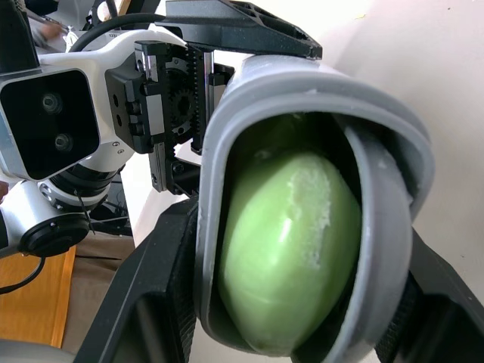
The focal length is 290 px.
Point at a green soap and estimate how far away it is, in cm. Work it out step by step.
Location: (291, 238)
Opposite edges: (223, 242), (353, 265)
Apparent size = sqrt((353 - 223)^2 + (265 - 242)^2) = 132 px
True size ≈ 2.7 cm
Distance from the camera = focal length * true size / apparent size = 290 * 2.7 / 132 = 5.9 cm
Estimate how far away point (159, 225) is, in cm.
7.0
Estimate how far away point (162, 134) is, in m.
0.149
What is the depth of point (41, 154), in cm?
12.6
